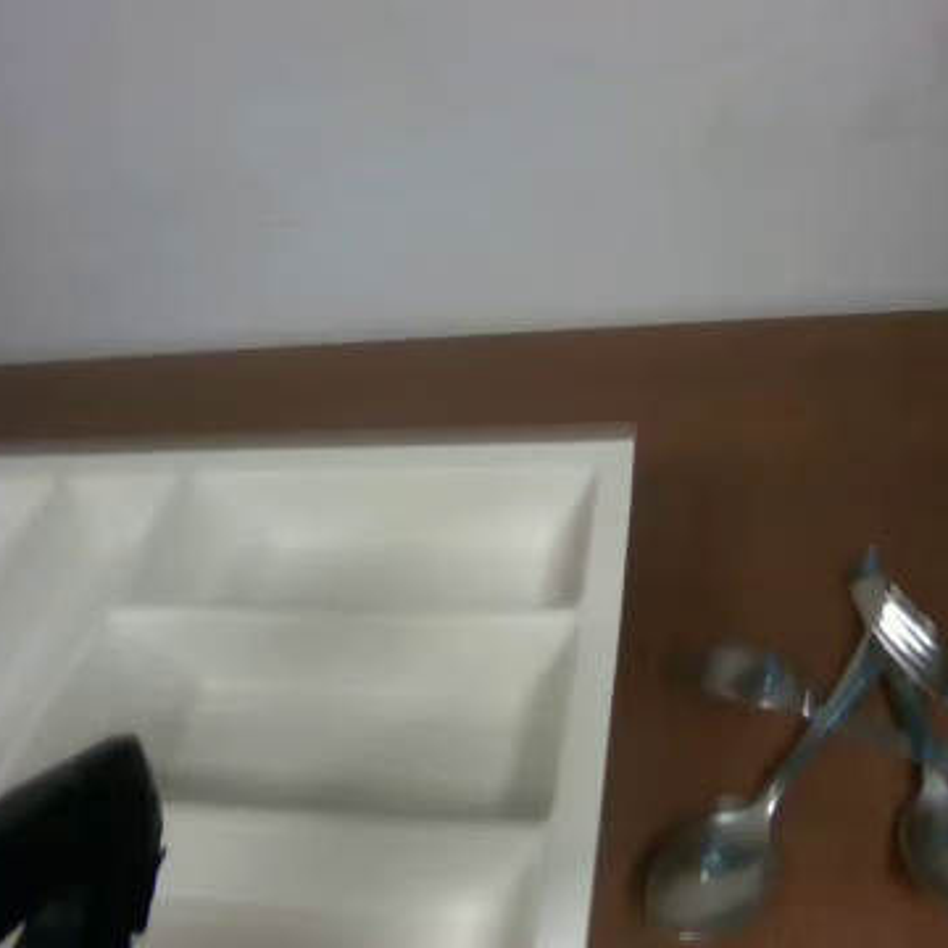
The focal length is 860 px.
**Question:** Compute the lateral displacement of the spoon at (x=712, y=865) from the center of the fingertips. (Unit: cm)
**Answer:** right by 5.4cm

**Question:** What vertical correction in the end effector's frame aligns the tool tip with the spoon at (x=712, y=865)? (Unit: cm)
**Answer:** down by 19.8cm

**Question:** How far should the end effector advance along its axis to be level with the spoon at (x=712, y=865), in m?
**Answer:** 0.160m

